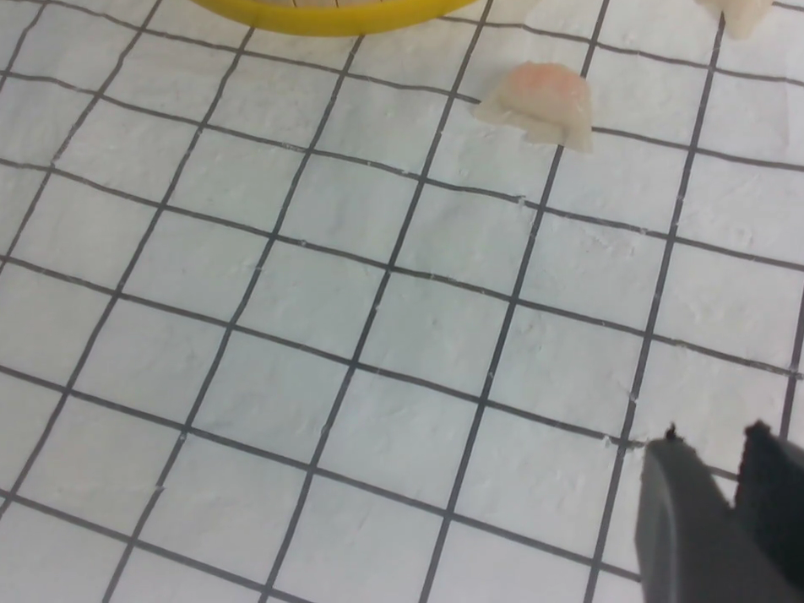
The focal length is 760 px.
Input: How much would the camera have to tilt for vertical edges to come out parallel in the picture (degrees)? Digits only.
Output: 65
